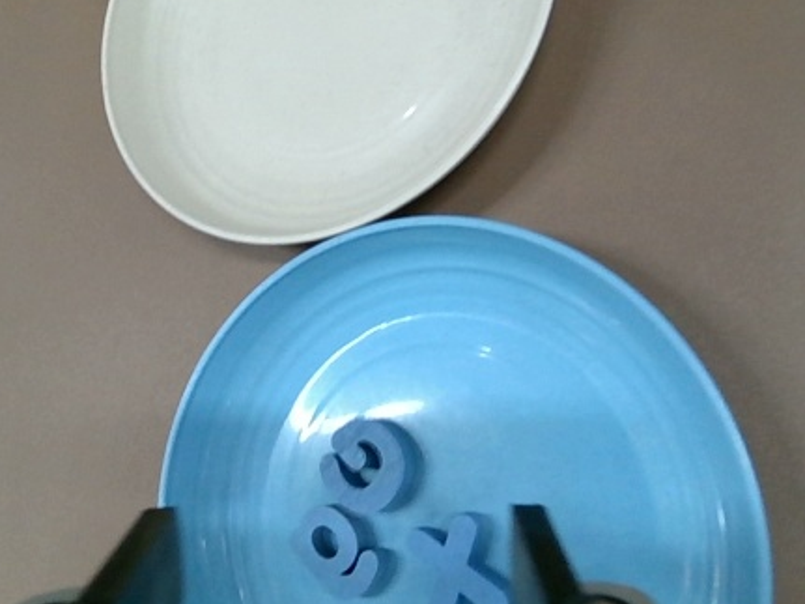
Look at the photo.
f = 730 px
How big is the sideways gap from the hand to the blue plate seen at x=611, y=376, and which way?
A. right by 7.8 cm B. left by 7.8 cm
A. right by 7.8 cm
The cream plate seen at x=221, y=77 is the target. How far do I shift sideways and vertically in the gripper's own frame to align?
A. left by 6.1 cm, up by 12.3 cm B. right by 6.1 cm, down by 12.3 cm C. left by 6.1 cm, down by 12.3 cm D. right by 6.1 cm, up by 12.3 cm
A. left by 6.1 cm, up by 12.3 cm
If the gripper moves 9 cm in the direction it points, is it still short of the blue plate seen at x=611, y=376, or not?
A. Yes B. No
B. No
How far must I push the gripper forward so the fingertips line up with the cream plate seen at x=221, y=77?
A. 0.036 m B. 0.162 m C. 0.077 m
B. 0.162 m
